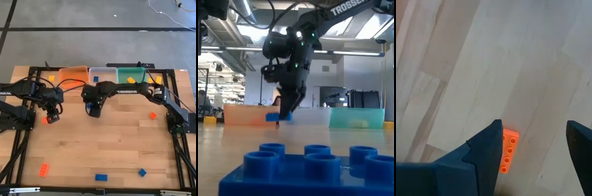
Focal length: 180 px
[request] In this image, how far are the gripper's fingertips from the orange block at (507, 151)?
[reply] 17.5 centimetres
